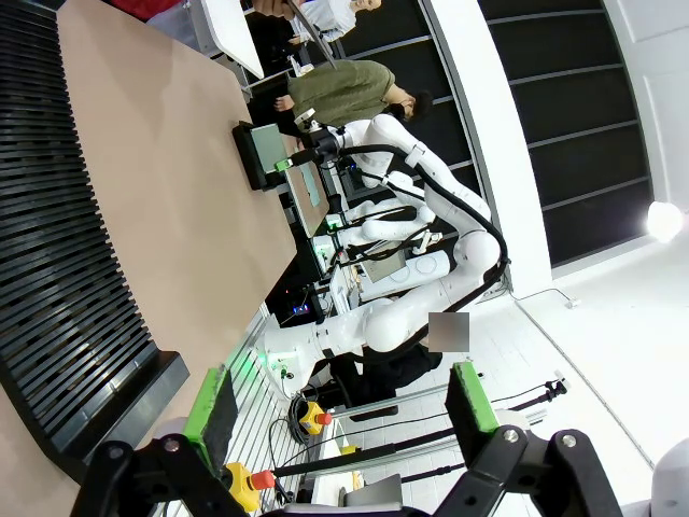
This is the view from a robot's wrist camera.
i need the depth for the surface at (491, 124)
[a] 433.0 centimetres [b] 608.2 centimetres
[a]
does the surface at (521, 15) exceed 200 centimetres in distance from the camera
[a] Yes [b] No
[a]
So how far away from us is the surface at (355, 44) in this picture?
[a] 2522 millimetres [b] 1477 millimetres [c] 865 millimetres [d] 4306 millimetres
[d]
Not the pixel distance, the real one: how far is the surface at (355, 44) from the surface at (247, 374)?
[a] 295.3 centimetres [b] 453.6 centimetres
[b]
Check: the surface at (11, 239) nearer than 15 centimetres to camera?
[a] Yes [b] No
[b]
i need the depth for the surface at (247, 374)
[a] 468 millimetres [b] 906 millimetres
[b]
